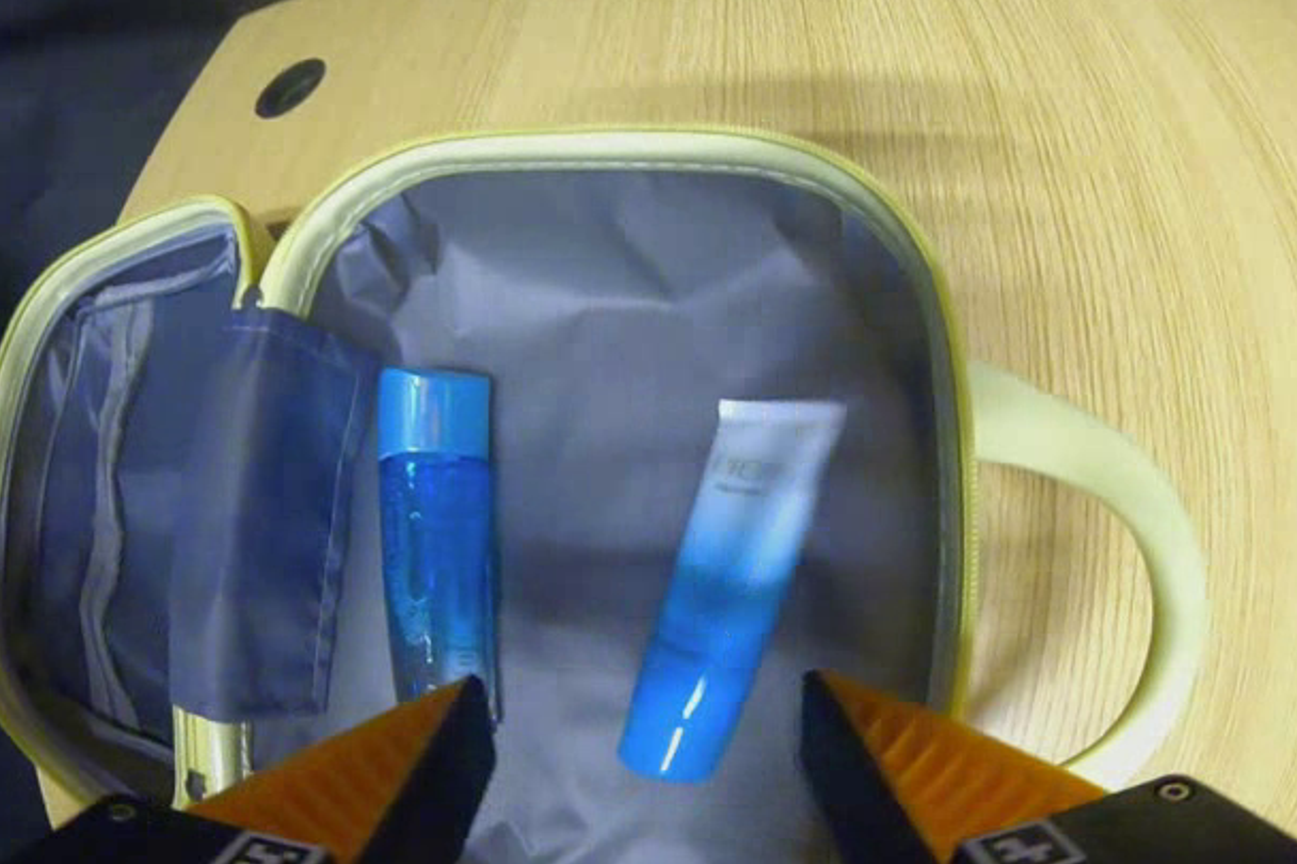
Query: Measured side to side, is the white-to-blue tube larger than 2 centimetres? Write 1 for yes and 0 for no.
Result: 1
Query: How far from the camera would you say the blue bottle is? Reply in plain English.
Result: Somewhere near 21.5 centimetres.
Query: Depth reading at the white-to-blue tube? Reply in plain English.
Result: It's about 19.2 centimetres away.
